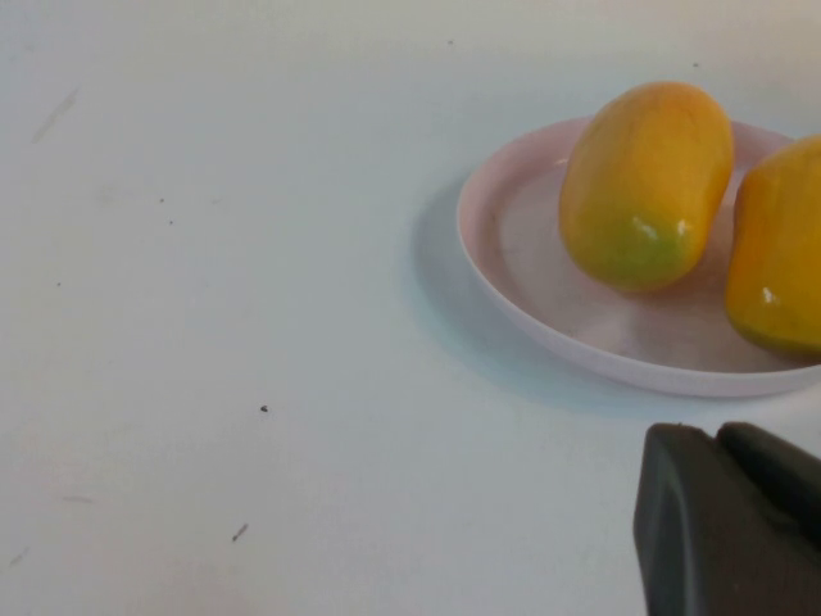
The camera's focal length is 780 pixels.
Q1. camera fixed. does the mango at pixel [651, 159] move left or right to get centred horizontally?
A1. Left

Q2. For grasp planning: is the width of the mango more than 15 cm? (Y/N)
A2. N

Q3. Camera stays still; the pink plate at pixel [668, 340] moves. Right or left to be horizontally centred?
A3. Left

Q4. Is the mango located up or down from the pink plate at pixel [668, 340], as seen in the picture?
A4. Up

